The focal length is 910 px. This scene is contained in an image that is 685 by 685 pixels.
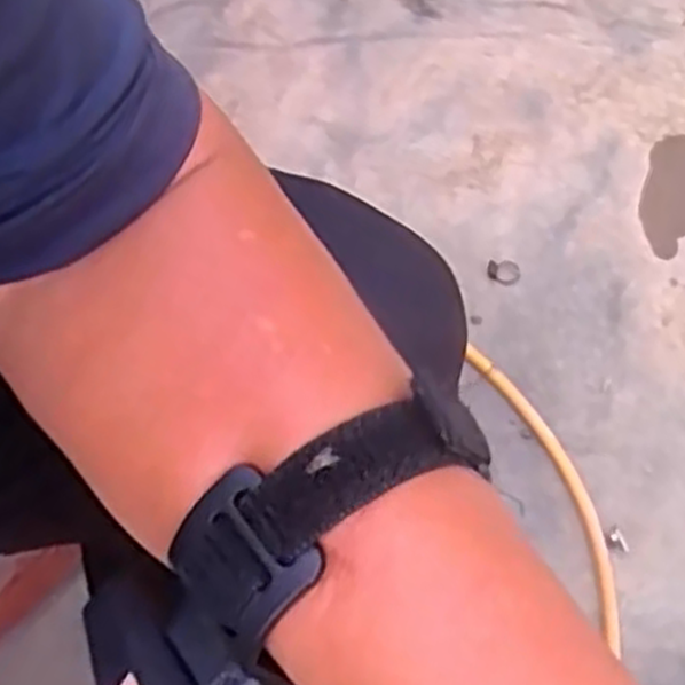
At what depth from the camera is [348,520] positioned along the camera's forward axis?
218mm

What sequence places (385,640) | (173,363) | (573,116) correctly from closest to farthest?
(385,640) < (173,363) < (573,116)

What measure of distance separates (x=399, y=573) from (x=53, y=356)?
113 mm

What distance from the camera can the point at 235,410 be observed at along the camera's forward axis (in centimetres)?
23.6

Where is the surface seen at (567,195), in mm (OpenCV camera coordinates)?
(223, -146, 874)

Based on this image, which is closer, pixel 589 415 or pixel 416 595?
pixel 416 595

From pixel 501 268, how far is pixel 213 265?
0.621 metres

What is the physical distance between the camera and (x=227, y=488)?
23.2 cm

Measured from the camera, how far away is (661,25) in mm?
991

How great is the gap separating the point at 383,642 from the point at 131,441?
0.085 m

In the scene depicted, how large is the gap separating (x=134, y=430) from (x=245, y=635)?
0.059 m

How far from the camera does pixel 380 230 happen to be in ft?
1.230

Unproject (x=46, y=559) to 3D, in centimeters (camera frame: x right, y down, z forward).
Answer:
(-21.6, 15.9, 75.9)

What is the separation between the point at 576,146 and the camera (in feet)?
2.998

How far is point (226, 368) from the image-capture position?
0.783ft

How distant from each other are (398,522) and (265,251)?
84 millimetres

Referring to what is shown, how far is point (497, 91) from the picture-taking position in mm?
988

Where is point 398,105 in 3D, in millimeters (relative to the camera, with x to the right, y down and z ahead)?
(61, -263, 992)

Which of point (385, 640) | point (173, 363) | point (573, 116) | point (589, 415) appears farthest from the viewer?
point (573, 116)

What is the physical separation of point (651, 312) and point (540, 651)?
0.649 metres

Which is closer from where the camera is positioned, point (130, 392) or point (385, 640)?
point (385, 640)

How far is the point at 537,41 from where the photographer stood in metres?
1.019

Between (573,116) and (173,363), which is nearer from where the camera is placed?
(173,363)
